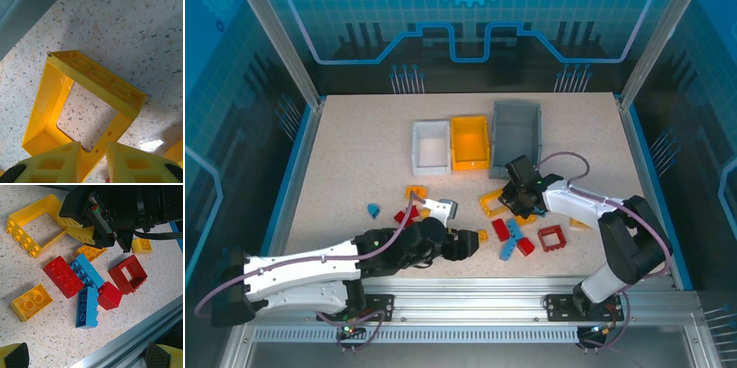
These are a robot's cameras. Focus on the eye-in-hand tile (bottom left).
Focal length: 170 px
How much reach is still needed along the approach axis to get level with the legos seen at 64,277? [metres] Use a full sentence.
The axial distance from the jaws to the legos seen at 64,277 is 0.184 metres.
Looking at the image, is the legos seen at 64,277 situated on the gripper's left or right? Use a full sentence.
With the gripper as reference, the legos seen at 64,277 sits to the left.
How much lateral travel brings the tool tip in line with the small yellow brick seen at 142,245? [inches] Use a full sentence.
Measured left/right from the fingertips, the small yellow brick seen at 142,245 sits 5.0 inches to the right.
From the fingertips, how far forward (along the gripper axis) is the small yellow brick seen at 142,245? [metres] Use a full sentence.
Along the tool axis, the small yellow brick seen at 142,245 sits beyond the tool tip by 0.348 metres.
